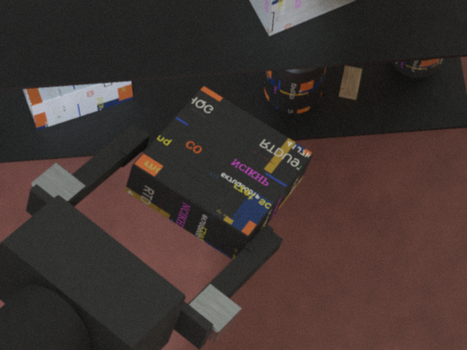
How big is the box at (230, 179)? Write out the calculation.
Actual span ≈ 8.2 cm
Edges: (159, 134), (277, 209)
Span in the image = √((277 − 159)² + (209 − 134)²) = 140 px
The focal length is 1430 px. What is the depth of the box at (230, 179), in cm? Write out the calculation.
Depth = focal length × actual span ÷ span in the image = 1430 × 8.2 ÷ 140 = 83.8 cm
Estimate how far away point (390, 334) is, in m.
1.606
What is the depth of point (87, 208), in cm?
166.0
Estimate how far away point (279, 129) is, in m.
1.699
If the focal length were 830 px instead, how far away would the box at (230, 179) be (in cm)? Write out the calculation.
Depth = focal length × actual span ÷ span in the image = 830 × 8.2 ÷ 140 = 48.6 cm
